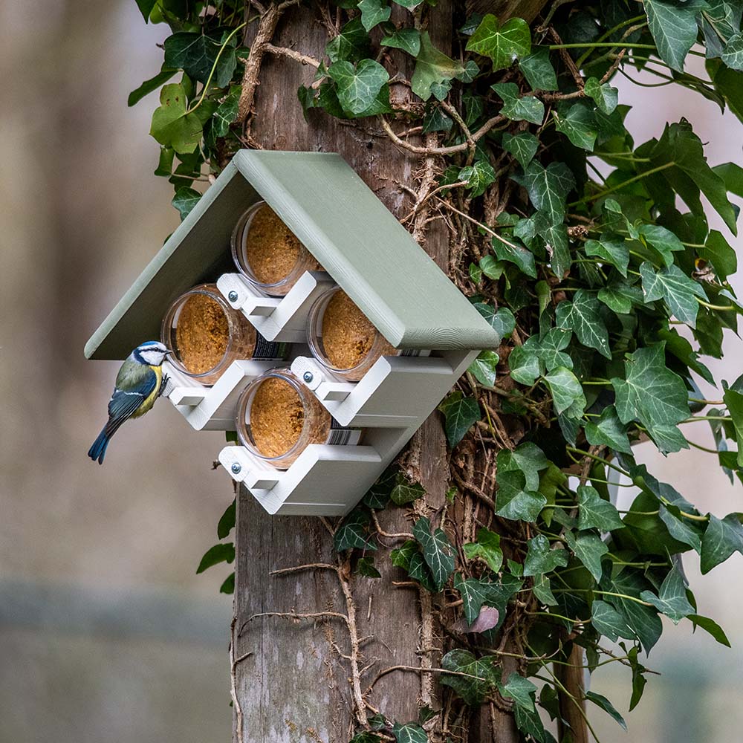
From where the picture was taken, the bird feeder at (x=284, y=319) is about 108.8 cm away.
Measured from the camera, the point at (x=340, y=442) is 110.6 cm away.
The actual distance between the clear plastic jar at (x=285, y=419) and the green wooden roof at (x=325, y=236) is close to 15.4 cm.
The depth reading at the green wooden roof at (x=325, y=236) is 105.1 cm.
